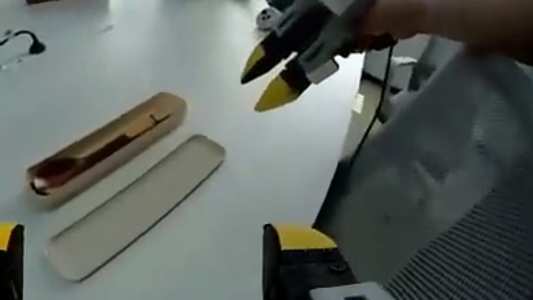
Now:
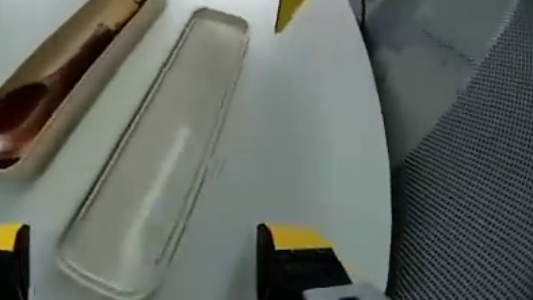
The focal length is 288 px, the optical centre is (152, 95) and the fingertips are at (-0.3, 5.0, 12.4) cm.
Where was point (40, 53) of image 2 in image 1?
[81, 141]
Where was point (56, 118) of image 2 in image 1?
[76, 181]
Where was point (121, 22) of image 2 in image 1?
[137, 134]
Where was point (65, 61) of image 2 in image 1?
[93, 151]
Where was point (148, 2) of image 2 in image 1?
[163, 122]
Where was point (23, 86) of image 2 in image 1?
[64, 158]
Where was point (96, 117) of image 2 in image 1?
[98, 187]
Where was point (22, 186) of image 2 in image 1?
[43, 210]
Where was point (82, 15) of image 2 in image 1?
[113, 124]
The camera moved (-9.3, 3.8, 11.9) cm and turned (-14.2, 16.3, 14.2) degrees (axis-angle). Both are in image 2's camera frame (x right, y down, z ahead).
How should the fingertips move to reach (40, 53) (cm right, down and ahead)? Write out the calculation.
In image 1: (81, 141)
Lens distortion: too large to triangulate
Estimated depth ≈ 19.5 cm
Right of the camera ≈ -8.1 cm
Down from the camera ≈ -3.0 cm
Offset = (right, down, depth) - fingertips = (-8.1, -3.0, 19.5) - (-0.3, 5.0, 12.4) = (-7.8, -8.0, 7.1) cm
Between the fingers? no
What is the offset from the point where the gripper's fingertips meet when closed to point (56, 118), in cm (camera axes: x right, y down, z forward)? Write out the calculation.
In image 1: (76, 181)
Lens distortion: small
With the camera's turn undone = (76, 181) rotated by (14.2, -16.3, -14.2) degrees = (3, 140)
Disparity in x = 3 - 56 = -53 px
Pixels from centre = 3 - 152 = -149 px
Depth = (focal length · move right - pixels from centre · move ahead) / disparity = (288 · (-9.3) - (-149) · 11.9) / (-53) = (-2678.4 - (-1773.1)) / (-53) = -905.3 / (-53) = 17.1 cm
Right of the camera ≈ -6.0 cm
Down from the camera ≈ 1.5 cm
Offset = (right, down, depth) - fingertips = (-6.0, 1.5, 17.1) - (-0.3, 5.0, 12.4) = (-5.7, -3.5, 4.7) cm
Between the fingers? no
